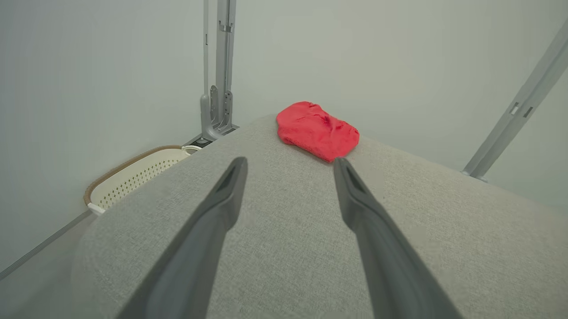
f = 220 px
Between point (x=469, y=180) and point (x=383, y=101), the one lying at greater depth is point (x=383, y=101).
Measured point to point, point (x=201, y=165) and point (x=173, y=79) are 44 centimeters apart.
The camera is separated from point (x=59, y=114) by 37 centimeters.
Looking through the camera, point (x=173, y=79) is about 62 centimeters away.
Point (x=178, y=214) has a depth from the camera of 23 centimeters.
